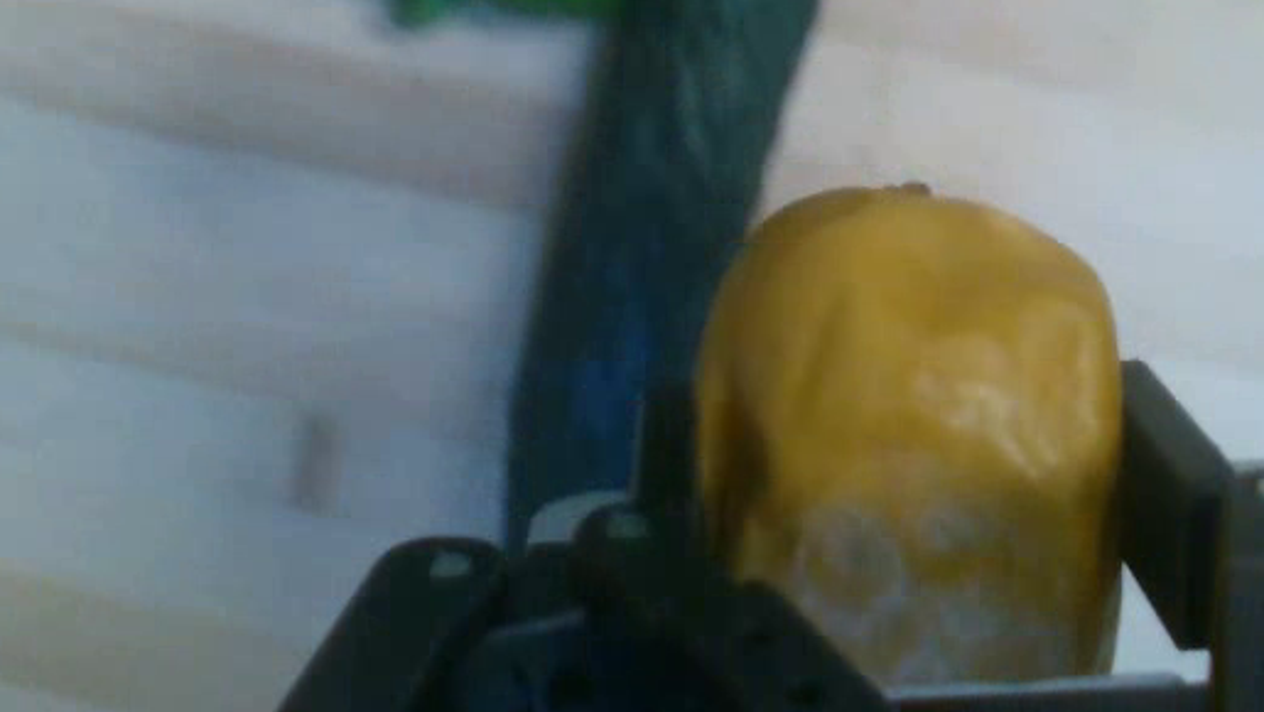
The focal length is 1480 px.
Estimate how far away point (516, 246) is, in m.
0.29
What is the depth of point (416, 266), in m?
0.29
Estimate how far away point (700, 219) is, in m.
0.26
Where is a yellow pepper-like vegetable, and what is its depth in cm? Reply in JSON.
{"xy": [911, 386], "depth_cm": 15.4}
